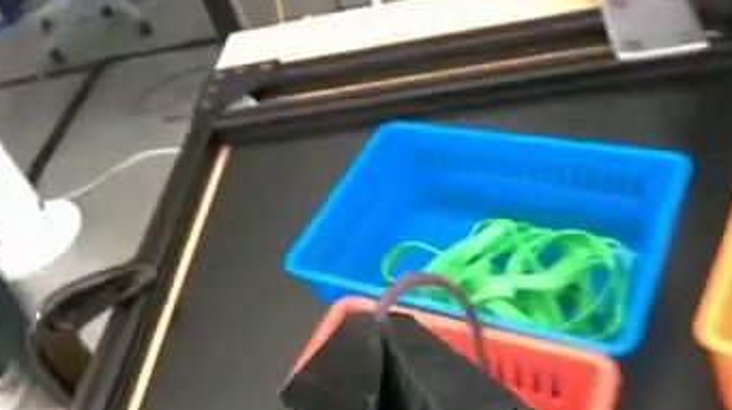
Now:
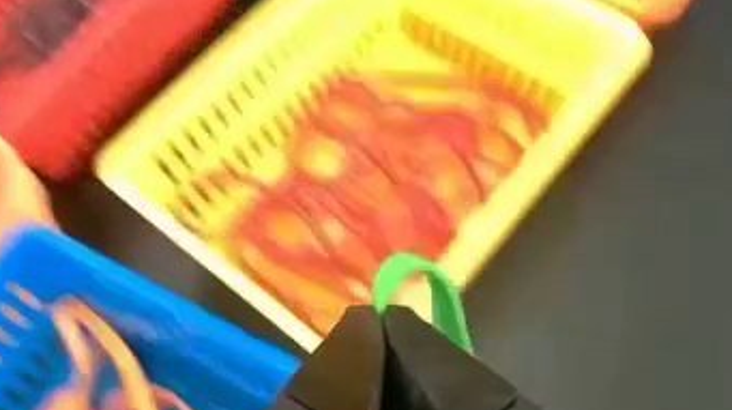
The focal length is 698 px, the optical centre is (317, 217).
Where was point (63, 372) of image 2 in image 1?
out of view
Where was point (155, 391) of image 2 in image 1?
out of view
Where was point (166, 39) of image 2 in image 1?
out of view
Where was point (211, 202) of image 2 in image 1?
out of view
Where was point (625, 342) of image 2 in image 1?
out of view
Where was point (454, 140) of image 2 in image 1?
out of view
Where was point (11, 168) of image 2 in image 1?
out of view
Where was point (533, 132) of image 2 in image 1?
out of view
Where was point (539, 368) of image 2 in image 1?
out of view
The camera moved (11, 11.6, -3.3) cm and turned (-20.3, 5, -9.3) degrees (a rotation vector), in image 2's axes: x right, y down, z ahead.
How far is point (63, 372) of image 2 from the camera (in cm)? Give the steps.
Same point in image 1: out of view, so can't triangulate
Estimated depth ~ 24.6 cm
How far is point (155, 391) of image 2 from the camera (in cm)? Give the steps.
Same point in image 1: out of view, so can't triangulate
Estimated depth ~ 23.2 cm
